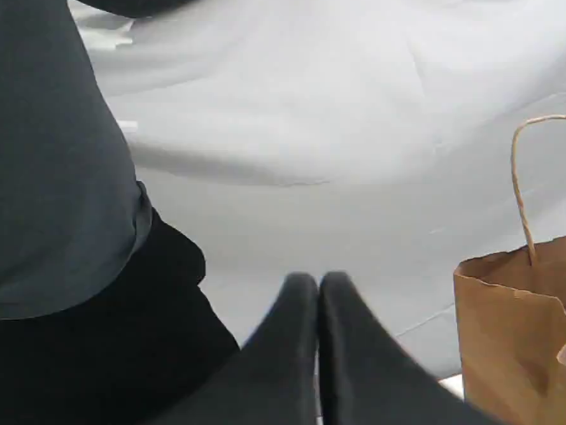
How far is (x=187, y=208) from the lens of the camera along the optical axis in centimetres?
98.1

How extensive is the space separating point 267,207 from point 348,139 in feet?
0.615

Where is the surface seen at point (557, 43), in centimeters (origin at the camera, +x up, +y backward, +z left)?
(31.3, -102.9, -50.9)

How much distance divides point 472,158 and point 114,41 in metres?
0.701

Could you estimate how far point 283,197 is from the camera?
3.360 ft

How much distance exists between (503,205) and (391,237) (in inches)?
10.78

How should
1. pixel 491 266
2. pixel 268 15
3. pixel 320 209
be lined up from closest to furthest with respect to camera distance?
1. pixel 491 266
2. pixel 268 15
3. pixel 320 209

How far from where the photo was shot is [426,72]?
3.239 feet

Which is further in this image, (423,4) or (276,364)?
(423,4)

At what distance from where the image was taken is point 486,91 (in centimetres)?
103.7

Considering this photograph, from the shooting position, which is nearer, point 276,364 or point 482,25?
point 276,364

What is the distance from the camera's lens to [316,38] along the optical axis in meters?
0.906

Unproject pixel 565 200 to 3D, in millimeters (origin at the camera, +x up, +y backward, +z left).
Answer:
(28, -1322, -663)

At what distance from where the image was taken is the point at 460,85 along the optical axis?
101.8cm

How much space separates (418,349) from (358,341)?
1222 millimetres

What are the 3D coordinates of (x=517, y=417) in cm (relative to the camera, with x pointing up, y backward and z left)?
(-12.9, -36.8, -14.9)

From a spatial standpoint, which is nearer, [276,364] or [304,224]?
[276,364]

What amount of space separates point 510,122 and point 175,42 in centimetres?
66.9

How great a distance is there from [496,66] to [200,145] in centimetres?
55.5

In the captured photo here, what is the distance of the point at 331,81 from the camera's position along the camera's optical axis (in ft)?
3.083

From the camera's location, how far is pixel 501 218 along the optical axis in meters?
1.228

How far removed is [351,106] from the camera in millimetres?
967

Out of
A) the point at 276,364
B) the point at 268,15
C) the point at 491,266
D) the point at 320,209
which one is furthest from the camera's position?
the point at 320,209
